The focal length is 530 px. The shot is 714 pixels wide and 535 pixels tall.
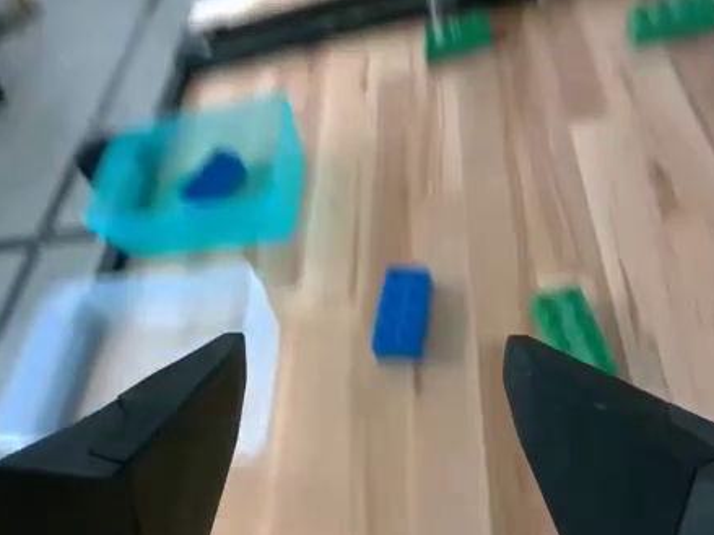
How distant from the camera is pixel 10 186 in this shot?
2218 millimetres

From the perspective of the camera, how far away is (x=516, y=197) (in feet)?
1.338

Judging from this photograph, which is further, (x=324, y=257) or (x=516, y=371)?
(x=324, y=257)

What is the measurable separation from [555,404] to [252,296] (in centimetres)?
27.7

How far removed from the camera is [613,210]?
37.7cm

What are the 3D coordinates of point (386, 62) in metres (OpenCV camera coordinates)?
(0.030, -0.213, 0.548)

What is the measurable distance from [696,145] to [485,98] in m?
0.171

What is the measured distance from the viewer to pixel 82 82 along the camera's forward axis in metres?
2.553

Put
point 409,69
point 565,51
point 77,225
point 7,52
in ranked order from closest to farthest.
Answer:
point 565,51 → point 409,69 → point 77,225 → point 7,52

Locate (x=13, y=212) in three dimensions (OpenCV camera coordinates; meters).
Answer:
(-1.413, -0.227, 2.100)

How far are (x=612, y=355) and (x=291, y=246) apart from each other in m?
0.252

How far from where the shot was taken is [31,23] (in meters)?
3.159

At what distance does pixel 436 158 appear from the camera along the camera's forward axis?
0.453m

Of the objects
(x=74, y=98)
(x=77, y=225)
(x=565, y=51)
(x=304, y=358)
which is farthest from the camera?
(x=74, y=98)

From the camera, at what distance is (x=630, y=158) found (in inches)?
15.66

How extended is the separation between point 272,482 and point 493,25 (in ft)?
1.540

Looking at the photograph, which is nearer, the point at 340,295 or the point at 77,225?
the point at 340,295

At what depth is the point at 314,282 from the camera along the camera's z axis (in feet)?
1.367

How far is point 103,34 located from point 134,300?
294.2 cm

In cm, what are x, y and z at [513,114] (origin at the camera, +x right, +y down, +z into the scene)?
(13.3, -13.1, 45.6)

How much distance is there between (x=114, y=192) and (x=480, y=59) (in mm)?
367

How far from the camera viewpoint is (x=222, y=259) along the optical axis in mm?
458

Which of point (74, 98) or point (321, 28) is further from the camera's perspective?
point (74, 98)
